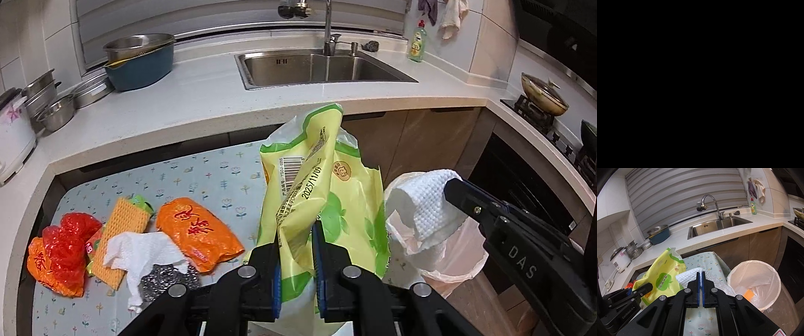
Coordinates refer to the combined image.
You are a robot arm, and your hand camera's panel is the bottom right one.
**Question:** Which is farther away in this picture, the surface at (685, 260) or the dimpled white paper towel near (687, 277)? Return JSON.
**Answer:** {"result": "surface at (685, 260)"}

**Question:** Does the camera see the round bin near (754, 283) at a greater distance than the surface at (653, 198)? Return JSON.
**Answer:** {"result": false}

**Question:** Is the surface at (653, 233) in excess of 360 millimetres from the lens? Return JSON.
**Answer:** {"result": true}

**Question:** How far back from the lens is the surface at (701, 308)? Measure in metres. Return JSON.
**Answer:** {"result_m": 0.226}

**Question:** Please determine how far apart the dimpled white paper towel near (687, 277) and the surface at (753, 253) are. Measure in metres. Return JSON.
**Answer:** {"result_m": 0.673}

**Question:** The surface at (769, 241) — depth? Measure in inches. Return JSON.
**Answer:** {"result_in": 21.5}

